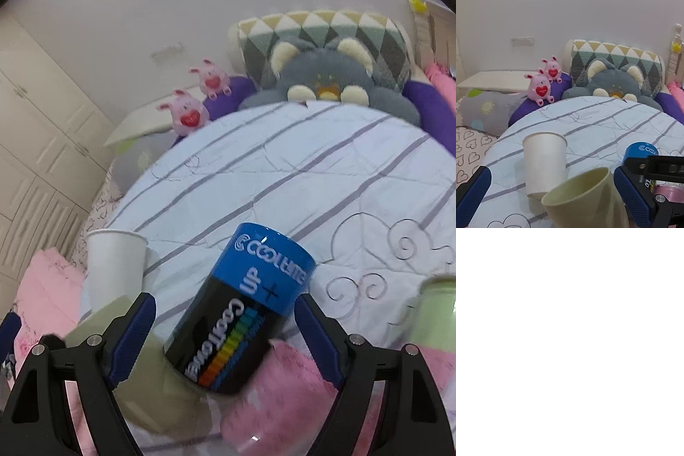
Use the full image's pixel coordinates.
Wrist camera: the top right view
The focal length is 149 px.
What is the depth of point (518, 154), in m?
0.272
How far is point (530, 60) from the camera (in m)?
1.286
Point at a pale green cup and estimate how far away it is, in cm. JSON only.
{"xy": [591, 214], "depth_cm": 10.5}
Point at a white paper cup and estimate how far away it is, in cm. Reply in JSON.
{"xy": [544, 164], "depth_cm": 19.2}
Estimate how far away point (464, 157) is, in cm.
79.5
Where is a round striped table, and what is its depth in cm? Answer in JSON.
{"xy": [603, 120], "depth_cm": 34.7}
